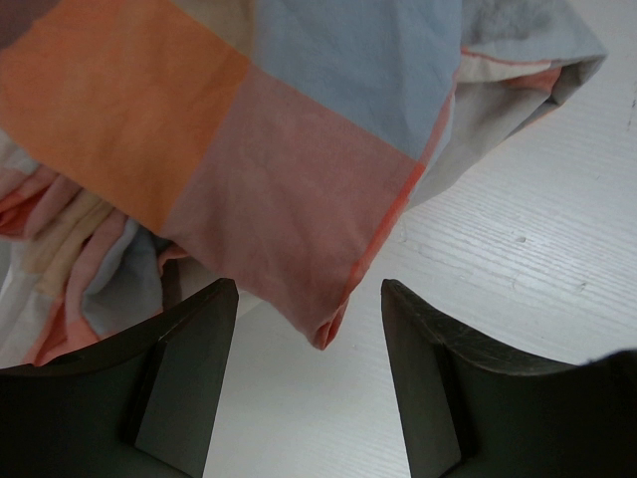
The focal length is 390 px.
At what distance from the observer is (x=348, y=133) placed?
0.14 m

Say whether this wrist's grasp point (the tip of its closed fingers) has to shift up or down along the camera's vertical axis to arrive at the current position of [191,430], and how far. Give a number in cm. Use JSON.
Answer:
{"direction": "down", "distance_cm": 3.4}

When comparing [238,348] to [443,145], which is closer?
[443,145]

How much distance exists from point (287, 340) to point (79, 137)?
5.42 inches

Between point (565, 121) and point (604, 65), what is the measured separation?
34 mm

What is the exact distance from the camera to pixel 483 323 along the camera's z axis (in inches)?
7.97

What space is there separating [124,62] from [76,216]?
7.2 centimetres

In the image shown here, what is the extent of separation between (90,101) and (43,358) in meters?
0.13

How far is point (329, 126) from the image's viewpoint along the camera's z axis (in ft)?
0.47

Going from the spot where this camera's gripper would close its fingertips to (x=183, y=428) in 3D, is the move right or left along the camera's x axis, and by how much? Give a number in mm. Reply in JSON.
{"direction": "left", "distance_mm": 29}

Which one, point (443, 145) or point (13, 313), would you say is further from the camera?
point (13, 313)

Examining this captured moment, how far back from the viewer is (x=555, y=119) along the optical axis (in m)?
0.20

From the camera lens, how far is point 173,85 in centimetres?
17.2

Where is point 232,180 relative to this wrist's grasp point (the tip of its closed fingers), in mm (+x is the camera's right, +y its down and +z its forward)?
(-32, -43, 15)

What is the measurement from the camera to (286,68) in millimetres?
148

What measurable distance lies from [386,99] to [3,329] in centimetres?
21.2

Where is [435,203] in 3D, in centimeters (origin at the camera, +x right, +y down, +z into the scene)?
(6.0, -2.2, 20.4)

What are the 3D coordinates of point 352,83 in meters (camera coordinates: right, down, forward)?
(0.011, -0.058, 0.139)

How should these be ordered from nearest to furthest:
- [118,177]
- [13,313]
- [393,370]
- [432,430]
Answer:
[432,430] < [393,370] < [118,177] < [13,313]

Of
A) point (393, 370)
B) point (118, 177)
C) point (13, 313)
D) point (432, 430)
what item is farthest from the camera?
point (13, 313)

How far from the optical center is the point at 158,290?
0.18 meters

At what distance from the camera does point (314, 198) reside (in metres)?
0.15

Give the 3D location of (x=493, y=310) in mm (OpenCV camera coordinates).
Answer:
(90, 34, 202)

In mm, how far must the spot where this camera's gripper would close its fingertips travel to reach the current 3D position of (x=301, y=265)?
9

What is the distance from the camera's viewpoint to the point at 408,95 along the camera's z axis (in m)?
0.13

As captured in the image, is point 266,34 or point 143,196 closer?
point 266,34

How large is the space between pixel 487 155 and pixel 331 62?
4.11 inches
